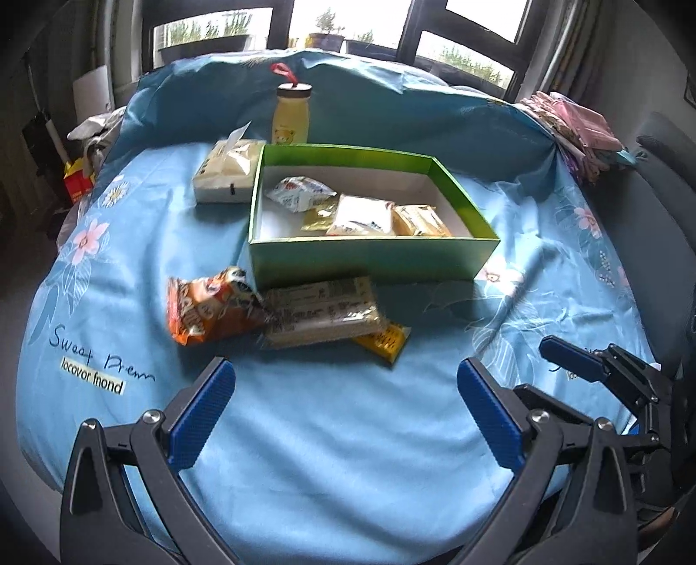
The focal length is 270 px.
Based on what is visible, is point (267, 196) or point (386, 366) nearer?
point (386, 366)

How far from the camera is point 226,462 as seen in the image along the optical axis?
15.2 centimetres

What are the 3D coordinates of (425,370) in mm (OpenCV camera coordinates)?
(71, 81, 235)

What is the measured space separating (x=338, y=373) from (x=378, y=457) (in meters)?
0.080

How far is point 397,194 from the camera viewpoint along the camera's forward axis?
0.419m

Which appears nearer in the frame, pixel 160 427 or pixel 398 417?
pixel 160 427

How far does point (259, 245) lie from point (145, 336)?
5.86 inches

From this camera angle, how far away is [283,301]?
0.787 ft

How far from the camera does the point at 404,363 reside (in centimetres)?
23.7

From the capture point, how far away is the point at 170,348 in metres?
0.198

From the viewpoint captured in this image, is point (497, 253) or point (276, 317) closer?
point (276, 317)

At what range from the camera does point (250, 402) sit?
0.621 ft

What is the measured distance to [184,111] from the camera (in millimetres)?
438

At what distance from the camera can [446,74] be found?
1.004 metres

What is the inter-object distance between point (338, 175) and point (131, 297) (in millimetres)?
331

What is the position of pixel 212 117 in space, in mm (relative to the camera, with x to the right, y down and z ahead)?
(-309, -375, 456)

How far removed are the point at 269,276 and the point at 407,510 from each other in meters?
0.238

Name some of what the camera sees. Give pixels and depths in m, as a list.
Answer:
- blue sheet [330, 434]: 0.185 m
- green box [373, 257]: 0.251 m
